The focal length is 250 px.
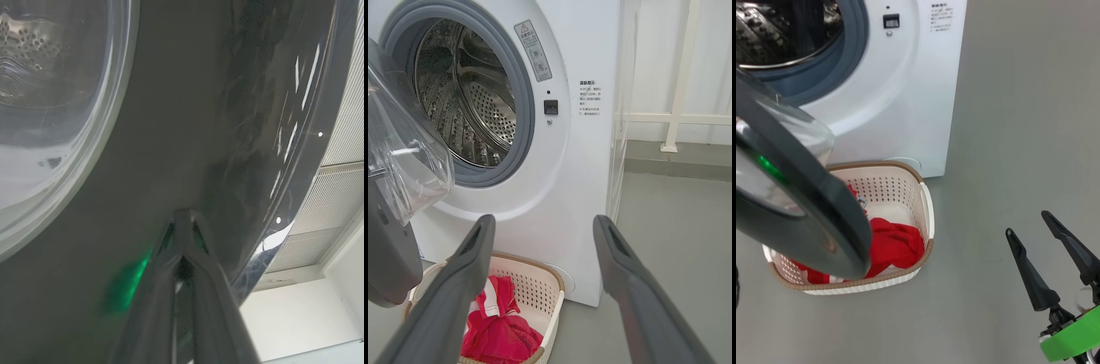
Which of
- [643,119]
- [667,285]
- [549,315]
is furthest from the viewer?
[643,119]

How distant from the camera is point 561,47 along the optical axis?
1.159 feet

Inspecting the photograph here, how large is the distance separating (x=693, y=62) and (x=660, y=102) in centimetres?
21.6

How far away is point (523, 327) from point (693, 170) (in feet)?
3.41

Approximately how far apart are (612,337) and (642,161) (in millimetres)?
886

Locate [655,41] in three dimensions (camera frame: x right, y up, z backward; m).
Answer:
(0.493, 0.662, -1.242)

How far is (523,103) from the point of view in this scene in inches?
16.64

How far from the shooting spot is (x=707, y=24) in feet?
3.81

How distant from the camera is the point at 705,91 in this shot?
126.8 centimetres

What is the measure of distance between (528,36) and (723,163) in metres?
1.12

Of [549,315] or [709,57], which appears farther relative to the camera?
[709,57]

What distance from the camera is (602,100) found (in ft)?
1.20

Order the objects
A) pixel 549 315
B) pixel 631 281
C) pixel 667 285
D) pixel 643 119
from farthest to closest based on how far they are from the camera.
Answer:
pixel 643 119
pixel 667 285
pixel 549 315
pixel 631 281

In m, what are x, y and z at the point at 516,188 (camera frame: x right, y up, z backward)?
(-0.073, -0.013, -0.513)

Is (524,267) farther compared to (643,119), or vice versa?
(643,119)

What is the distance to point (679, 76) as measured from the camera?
1162 millimetres

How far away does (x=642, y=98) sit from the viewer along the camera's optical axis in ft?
4.45

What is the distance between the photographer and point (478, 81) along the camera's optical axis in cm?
84.1

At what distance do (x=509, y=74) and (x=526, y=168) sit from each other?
16.6cm

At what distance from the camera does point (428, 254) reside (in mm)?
719

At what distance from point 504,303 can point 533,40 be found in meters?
0.51

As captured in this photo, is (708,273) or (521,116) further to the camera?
(708,273)

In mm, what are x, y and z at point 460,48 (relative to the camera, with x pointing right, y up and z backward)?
(-287, 423, -801)
